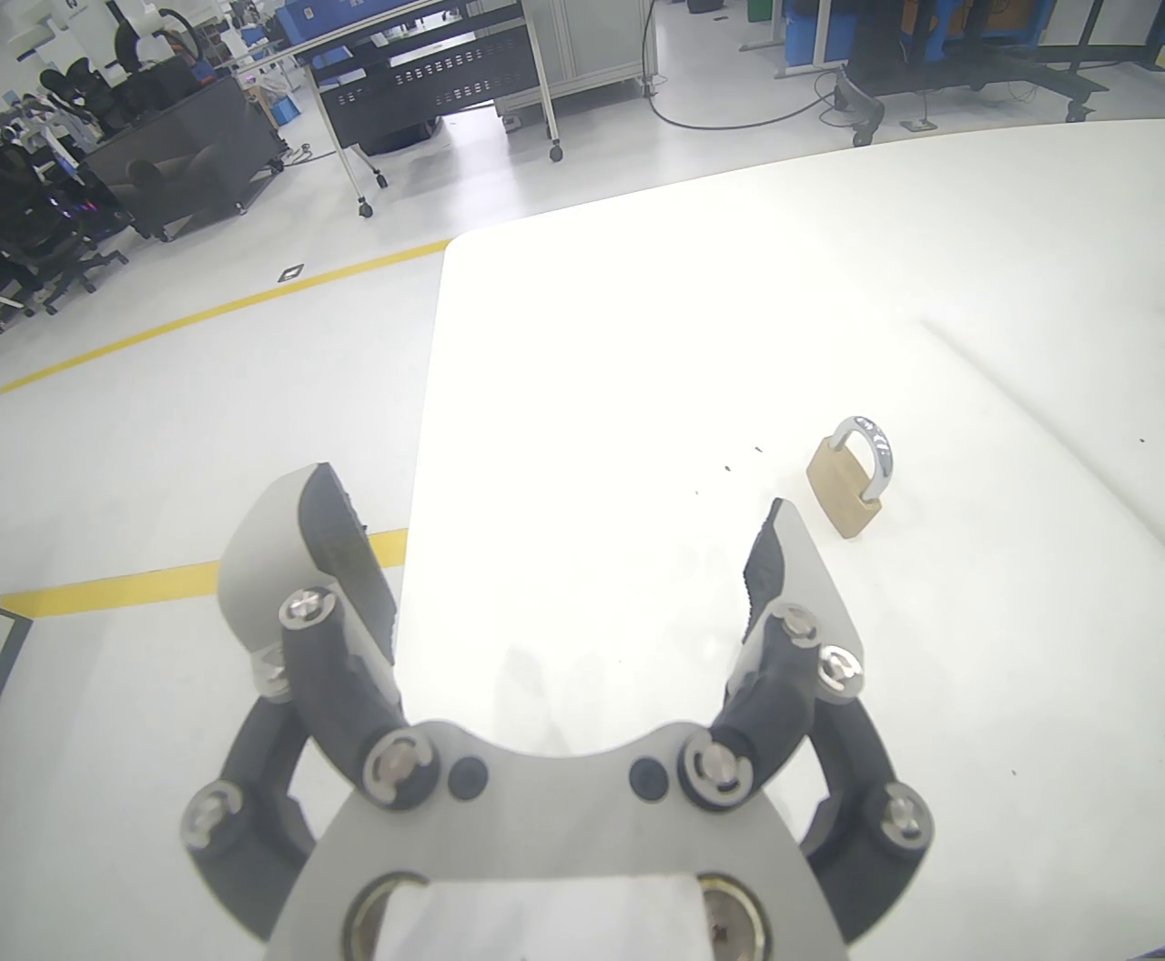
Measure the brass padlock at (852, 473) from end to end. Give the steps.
Physical span ≈ 4.2 cm
Opposite edges: (820, 441), (881, 502)
Span in pixels = sqrt((881 - 820)^2 + (502 - 441)^2) = 86 px
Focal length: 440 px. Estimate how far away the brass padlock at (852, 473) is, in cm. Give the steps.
Depth = focal length * physical span / span in pixels = 440 * 4.2 / 86 = 21.5 cm
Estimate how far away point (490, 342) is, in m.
0.367
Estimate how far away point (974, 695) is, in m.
0.179
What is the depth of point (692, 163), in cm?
200.0
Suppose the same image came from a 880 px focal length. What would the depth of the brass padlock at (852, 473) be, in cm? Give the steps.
Depth = focal length * physical span / span in pixels = 880 * 4.2 / 86 = 43.0 cm
